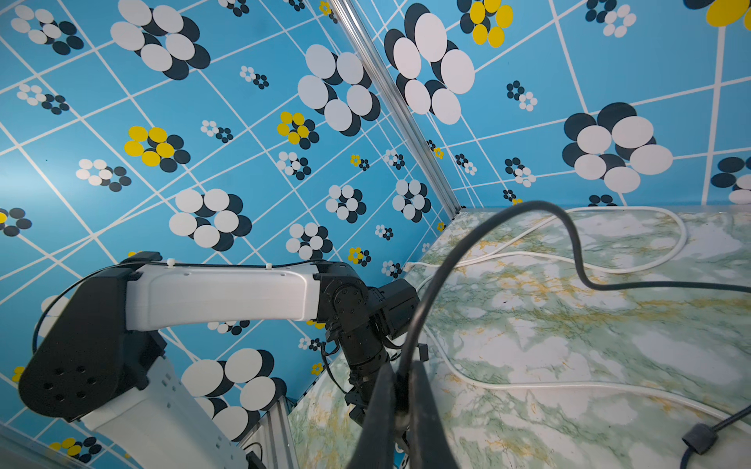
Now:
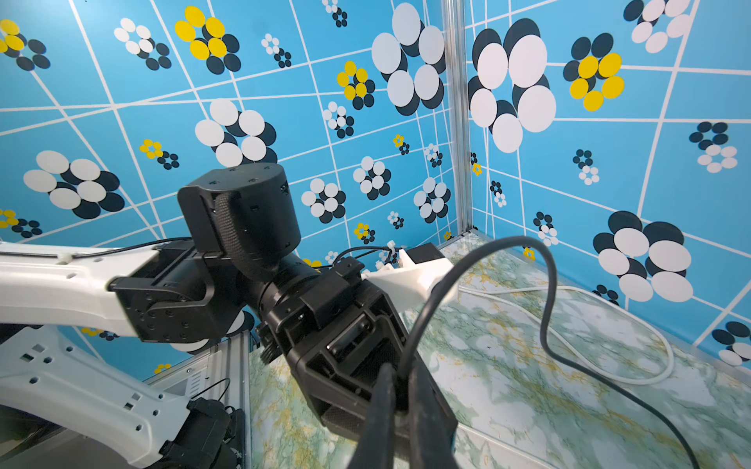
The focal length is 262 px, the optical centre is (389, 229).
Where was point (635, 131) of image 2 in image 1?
[542, 40]
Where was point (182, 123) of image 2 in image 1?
[156, 225]
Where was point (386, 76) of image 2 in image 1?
[321, 111]
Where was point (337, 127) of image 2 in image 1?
[294, 171]
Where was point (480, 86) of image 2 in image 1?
[406, 80]
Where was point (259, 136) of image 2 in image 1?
[228, 208]
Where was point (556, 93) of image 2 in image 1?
[465, 49]
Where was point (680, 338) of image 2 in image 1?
[686, 204]
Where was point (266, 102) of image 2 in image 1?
[223, 178]
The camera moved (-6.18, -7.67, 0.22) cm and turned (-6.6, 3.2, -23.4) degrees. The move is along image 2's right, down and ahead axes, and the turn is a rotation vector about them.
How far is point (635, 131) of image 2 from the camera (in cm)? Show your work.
In image 1: (542, 40)
Lens distortion: small, but non-square pixels can throw off triangulation
Estimated depth ≈ 43.3 cm
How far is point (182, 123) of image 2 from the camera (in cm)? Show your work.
In image 1: (156, 225)
Lens distortion: small
With the camera's turn undone = (156, 225) rotated by (6.6, -3.2, 23.4) degrees = (150, 91)
Disparity in x = 150 - 182 = -32 px
Pixels from centre = 150 - 389 = -239 px
Depth = (focal length × move right - pixels from centre × move ahead) / disparity = (262 × (-6.18) - (-239) × 0.22) / (-32) = (-1619.16 - (-52.58)) / (-32) = -1566.58 / (-32) = 49.0 cm
